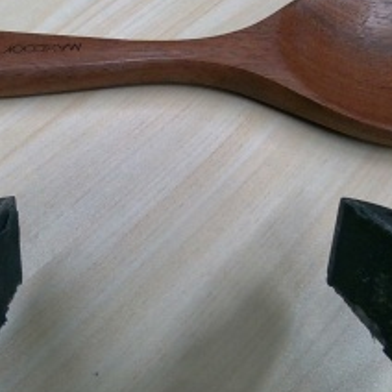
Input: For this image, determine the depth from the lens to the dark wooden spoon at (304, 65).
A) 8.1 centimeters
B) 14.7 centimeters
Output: B)
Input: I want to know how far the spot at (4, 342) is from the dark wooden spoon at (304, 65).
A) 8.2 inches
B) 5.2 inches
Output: B)
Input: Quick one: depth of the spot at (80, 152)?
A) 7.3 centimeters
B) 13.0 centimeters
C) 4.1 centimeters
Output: B)
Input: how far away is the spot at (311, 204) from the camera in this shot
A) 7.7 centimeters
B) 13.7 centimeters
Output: B)
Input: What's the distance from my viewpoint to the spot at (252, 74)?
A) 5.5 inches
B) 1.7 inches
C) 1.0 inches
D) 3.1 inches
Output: A)
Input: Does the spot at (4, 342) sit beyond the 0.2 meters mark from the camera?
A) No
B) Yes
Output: A)
